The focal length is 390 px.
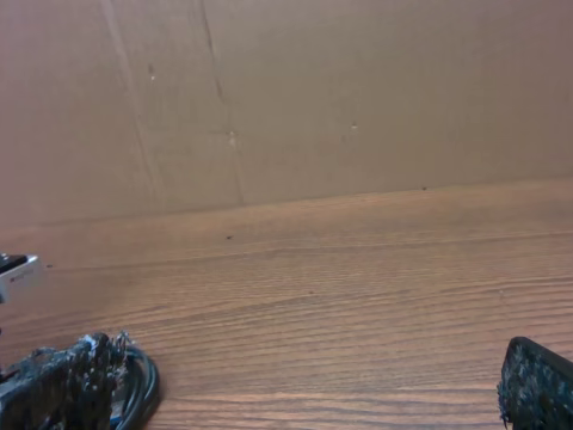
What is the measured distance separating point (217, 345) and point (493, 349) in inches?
9.52

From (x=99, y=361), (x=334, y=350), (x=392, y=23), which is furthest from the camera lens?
(x=392, y=23)

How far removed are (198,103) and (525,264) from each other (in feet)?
1.616

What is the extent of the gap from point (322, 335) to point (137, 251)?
1.083ft

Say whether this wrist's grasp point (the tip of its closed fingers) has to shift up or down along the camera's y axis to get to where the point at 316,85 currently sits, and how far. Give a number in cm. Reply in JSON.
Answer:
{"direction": "up", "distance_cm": 22.4}

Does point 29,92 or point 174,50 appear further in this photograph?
point 29,92

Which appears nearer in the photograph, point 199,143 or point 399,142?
point 399,142

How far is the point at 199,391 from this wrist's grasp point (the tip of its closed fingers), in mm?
264

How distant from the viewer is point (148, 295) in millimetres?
463

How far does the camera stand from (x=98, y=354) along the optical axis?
8.5 centimetres

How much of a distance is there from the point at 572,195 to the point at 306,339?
43.0cm

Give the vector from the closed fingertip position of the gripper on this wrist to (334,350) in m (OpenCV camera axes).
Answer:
(0.035, 0.083, 0.240)

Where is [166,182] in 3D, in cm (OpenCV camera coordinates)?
(-19.9, -5.5, 66.2)

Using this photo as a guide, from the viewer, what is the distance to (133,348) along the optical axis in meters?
0.372

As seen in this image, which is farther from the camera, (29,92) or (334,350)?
(29,92)

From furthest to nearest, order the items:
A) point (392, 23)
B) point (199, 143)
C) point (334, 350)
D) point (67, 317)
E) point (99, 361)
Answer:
point (199, 143) → point (392, 23) → point (67, 317) → point (334, 350) → point (99, 361)

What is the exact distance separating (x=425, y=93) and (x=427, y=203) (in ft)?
0.525

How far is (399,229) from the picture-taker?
0.499 meters

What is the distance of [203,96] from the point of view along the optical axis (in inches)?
23.40

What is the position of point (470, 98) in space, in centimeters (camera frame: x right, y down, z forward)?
(26.8, -16.9, 54.1)

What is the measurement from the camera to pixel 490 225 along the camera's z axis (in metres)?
0.473

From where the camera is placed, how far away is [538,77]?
51.5 centimetres

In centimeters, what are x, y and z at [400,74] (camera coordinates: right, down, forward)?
(16.4, -20.1, 54.1)

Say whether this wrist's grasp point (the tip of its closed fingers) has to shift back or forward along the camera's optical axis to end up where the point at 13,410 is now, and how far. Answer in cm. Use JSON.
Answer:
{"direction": "back", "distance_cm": 3.1}

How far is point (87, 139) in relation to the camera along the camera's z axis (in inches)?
25.54

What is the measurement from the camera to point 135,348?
0.372 m

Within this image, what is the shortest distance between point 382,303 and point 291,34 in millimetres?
388
